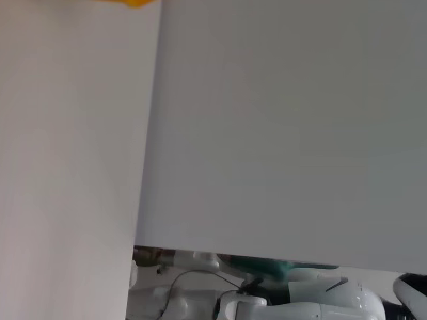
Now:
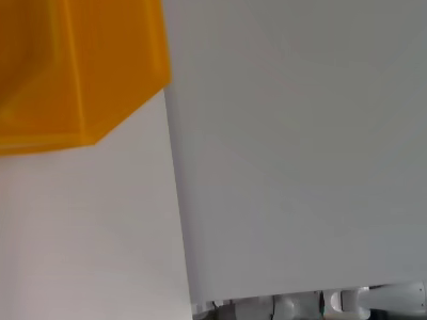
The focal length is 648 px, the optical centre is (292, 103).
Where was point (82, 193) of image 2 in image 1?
[80, 76]
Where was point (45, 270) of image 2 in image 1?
[36, 133]
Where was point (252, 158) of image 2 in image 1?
[233, 109]
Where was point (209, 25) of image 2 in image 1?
out of view
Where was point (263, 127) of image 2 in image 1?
[251, 81]
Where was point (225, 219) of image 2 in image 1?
[190, 165]
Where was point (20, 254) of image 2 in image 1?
[21, 103]
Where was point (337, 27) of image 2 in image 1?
[350, 1]
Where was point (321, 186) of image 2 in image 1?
[297, 152]
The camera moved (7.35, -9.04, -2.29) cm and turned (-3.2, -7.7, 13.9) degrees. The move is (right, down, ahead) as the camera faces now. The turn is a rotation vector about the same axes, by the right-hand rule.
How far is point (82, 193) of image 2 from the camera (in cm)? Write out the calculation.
Same point in image 1: (80, 76)
Lens distortion: small
Without the rotation = (80, 76) rotated by (3.2, 7.7, -13.9) degrees = (167, 81)
Shift in y = 81 − 193 = -112 px
Pixels from centre = 81 − 103 = -22 px
Depth = (focal length × move down − pixels from centre × move ahead) / shift = (648 × (-9.04) − (-22) × (-2.29)) / (-112) = (-5857.92 − 50.38) / (-112) = -5908.3 / (-112) = 52.8 cm
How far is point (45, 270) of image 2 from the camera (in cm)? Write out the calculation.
Same point in image 1: (36, 133)
Lens distortion: small
Without the rotation = (36, 133) rotated by (3.2, 7.7, -13.9) degrees = (142, 144)
Shift in y = 144 − 270 = -126 px
Pixels from centre = 144 − 103 = 41 px
Depth = (focal length × move down − pixels from centre × move ahead) / shift = (648 × (-9.04) − 41 × (-2.29)) / (-126) = (-5857.92 − (-93.89)) / (-126) = -5764.03 / (-126) = 45.7 cm
